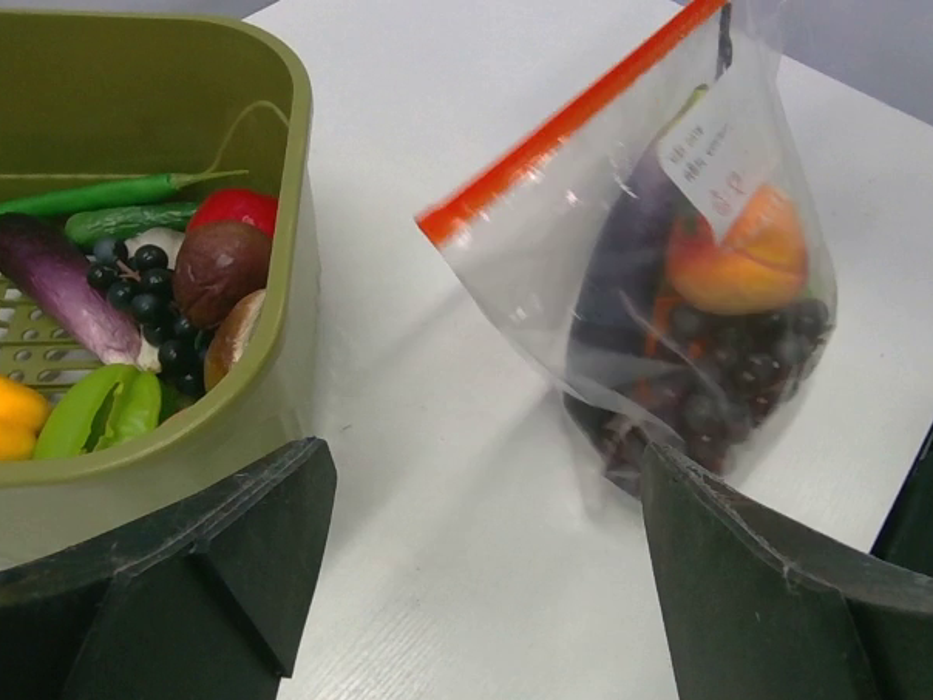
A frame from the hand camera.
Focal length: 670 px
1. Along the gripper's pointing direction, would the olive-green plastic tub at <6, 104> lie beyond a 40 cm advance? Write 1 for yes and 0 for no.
0
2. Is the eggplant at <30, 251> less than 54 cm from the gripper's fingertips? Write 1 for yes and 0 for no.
1
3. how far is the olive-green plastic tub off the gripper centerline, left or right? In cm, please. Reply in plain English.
To line the gripper up with the olive-green plastic tub, it needs to move 29.9 cm left.
